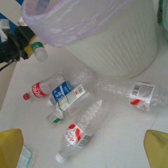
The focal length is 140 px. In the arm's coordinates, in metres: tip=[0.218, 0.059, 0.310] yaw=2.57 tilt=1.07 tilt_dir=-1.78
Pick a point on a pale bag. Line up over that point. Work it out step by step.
Pale bag: at (75, 21)
Spot straight below the gripper: (156, 154)
Error right in the picture: about -0.031 m
Error up in the picture: about 0.169 m
Picture right, in the arm's axes = (cos(yaw), sin(yaw)) = (cos(2.57), sin(2.57)) = (-0.841, 0.541)
Picture up, in the arm's axes = (-sin(yaw), cos(yaw)) = (-0.541, -0.841)
Move = error right * picture right + error up * picture up = -0.031 * (-0.841, 0.541) + 0.169 * (-0.541, -0.841) = (-0.065, -0.159) m
Goal = tip + move = (0.218, 0.059) + (-0.065, -0.159) = (0.153, -0.100) m
Distance to move = sqrt((-0.065)^2 + (-0.159)^2) = 0.172 m
Already lined up (within 0.02 m)? 0.172 >= 0.02, so no
